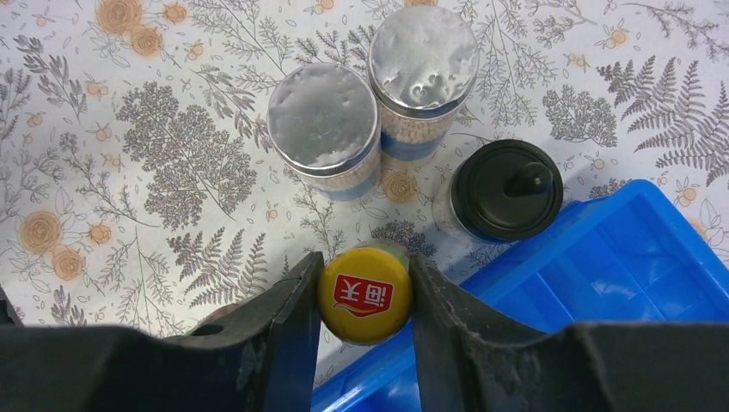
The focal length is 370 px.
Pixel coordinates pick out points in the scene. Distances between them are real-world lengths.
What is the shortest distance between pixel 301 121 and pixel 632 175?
0.991ft

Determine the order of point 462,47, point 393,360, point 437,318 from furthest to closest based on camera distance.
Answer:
point 393,360 → point 462,47 → point 437,318

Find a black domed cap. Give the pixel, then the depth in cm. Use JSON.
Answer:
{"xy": [507, 189], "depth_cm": 21.1}

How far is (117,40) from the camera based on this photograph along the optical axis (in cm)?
35.5

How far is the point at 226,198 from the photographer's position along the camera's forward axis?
336 mm

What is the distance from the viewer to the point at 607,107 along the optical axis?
33.2cm

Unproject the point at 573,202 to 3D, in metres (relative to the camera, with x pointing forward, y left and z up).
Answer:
(0.309, -0.172, 0.006)

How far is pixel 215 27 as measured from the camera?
353mm

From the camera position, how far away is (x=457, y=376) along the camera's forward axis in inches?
2.44

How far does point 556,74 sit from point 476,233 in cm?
20.2

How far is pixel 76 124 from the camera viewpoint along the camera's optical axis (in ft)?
1.141

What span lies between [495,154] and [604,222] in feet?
0.477

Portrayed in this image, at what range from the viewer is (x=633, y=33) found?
338 mm

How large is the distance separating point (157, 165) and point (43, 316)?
16.9cm

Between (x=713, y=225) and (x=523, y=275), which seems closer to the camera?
(x=523, y=275)

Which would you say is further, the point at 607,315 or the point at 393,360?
the point at 607,315

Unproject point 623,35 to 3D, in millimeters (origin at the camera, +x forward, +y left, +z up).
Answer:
(338, -235, 161)

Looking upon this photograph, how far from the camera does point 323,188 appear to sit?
0.760 ft

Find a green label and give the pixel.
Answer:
(396, 251)
